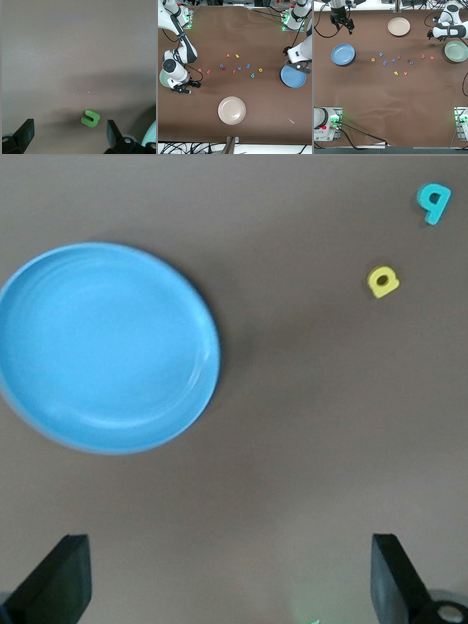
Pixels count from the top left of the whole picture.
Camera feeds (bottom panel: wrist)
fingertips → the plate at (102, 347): 31 cm
